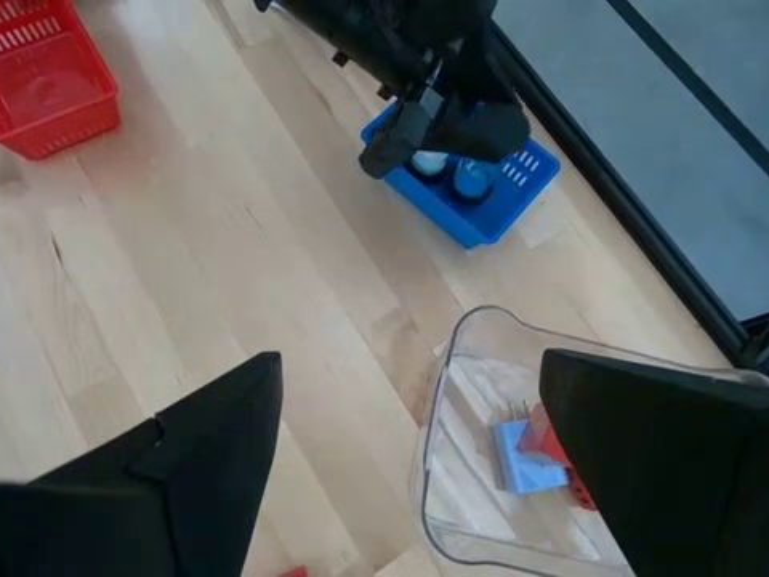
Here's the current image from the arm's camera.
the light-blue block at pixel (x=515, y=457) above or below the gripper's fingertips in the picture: below
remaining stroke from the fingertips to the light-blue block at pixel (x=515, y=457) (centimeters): 24.6
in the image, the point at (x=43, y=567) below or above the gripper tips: below
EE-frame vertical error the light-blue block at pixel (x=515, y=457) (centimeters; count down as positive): +21.9
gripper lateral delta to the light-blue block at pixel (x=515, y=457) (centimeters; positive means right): +10.5
